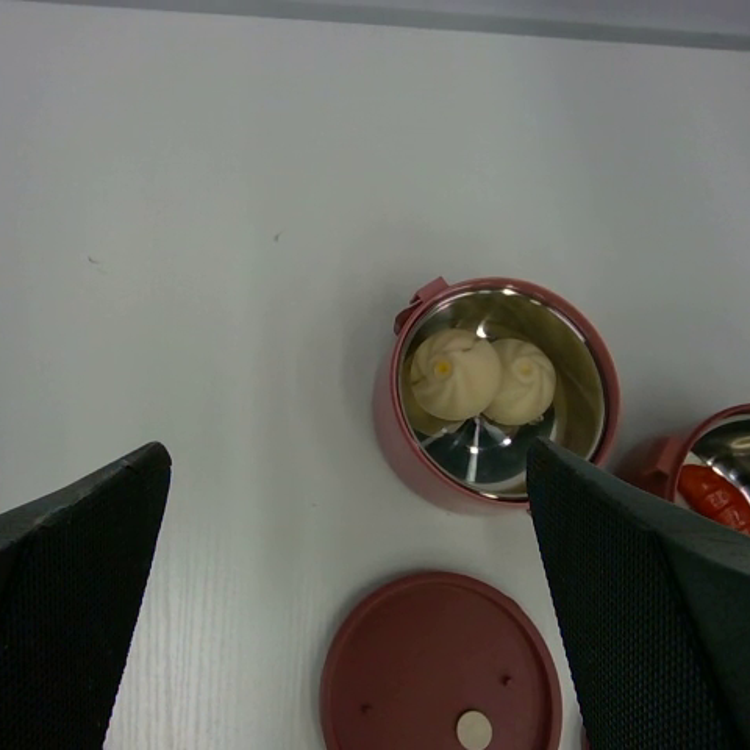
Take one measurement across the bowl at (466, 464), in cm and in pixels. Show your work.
True size: about 14.2 cm
Opposite edges: (496, 278), (496, 508)
Size in the image = 508 - 278 = 230 px
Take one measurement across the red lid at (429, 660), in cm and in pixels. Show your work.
True size: about 13.9 cm
Opposite edges: (327, 660), (550, 660)
Size in the image = 550 - 327 = 223 px
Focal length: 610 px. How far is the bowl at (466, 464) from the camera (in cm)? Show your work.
Depth = focal length * true size / size in the image = 610 * 14.2 / 230 = 37.7 cm
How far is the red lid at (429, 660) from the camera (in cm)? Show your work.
Depth = focal length * true size / size in the image = 610 * 13.9 / 223 = 38.0 cm
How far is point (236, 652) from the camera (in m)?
0.366
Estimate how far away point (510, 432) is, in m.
0.414
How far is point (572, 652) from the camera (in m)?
0.118
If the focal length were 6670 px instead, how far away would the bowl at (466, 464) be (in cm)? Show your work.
Depth = focal length * true size / size in the image = 6670 * 14.2 / 230 = 411.8 cm
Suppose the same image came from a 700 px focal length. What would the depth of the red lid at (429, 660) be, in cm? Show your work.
Depth = focal length * true size / size in the image = 700 * 13.9 / 223 = 43.6 cm
